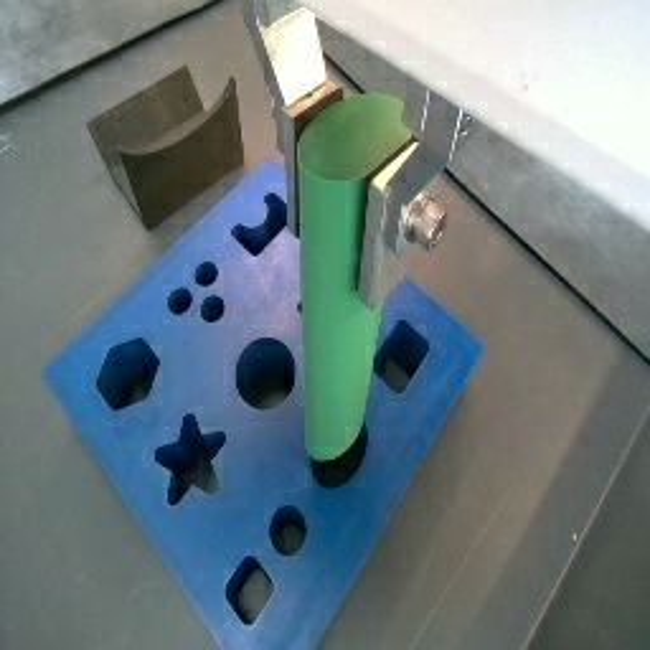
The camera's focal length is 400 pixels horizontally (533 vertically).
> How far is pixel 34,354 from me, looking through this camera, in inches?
Roughly 13.4 in.
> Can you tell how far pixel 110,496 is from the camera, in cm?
It's roughly 29.5 cm from the lens.
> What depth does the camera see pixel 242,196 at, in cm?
The depth is 35.2 cm.
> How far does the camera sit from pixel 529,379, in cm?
Around 34.5 cm.
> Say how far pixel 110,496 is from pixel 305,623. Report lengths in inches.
I get 6.6 in.
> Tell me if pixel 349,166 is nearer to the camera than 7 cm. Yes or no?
No.
